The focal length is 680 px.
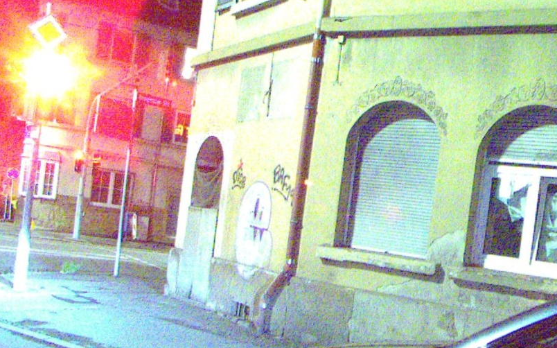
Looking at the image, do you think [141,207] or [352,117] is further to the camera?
[141,207]

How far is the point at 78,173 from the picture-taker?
1169 inches

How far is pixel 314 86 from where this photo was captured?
8.98 m

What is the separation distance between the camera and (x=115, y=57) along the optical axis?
3808 cm

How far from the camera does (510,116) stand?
24.3 feet

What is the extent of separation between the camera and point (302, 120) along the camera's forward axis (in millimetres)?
9301

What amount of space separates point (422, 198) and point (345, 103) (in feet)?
5.05

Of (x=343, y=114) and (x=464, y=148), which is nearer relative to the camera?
(x=464, y=148)

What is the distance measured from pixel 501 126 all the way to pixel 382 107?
61.0 inches

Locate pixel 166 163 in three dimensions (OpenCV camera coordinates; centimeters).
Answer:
(-507, -37, 3425)

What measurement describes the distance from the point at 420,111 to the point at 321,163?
1429mm

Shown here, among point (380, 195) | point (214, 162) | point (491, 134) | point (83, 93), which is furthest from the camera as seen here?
point (83, 93)

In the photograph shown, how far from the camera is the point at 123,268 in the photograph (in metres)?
18.5

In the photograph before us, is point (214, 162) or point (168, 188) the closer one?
point (214, 162)

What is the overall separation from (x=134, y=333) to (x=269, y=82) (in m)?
3.81

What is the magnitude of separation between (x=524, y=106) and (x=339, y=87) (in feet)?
8.17

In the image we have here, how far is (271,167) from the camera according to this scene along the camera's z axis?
989 centimetres

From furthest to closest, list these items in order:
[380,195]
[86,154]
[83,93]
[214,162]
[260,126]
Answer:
1. [83,93]
2. [86,154]
3. [214,162]
4. [260,126]
5. [380,195]

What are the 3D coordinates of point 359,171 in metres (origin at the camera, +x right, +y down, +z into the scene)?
(1.03, -0.03, 8.72)

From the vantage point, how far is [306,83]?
9.35 m

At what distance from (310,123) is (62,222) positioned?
25.5m

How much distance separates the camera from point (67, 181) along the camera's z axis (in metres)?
32.6

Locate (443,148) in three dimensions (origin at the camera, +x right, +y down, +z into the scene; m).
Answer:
(1.88, -0.30, 7.70)
